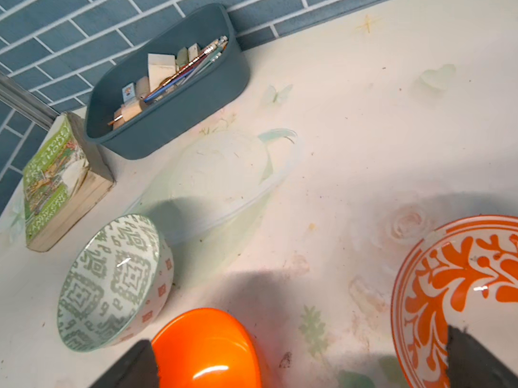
the white lattice bowl located at (116, 285) lateral offset from the jaws	18.6 centimeters left.
the orange-white patterned bowl located at (498, 277) fingertip range	18.1 centimeters.
TCP advance needed to reach the white lattice bowl located at (116, 285)	18.1 centimeters.
